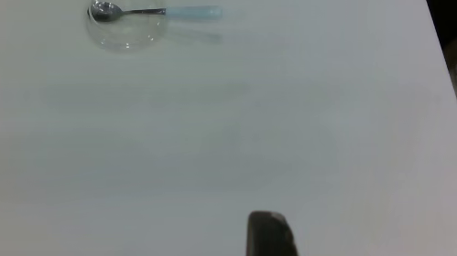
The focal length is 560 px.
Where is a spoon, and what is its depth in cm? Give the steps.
Pixel: (103, 11)
Edge pixels: (90, 9), (219, 17)
Span in the image = sqrt((219 - 90)**2 + (17 - 9)**2) = 129 px
Real span ~ 13.7 cm
Depth = focal length * real span / span in the image = 560 * 13.7 / 129 = 59.5 cm
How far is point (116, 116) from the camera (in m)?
0.531
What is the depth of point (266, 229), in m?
0.113
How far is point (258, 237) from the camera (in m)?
0.110
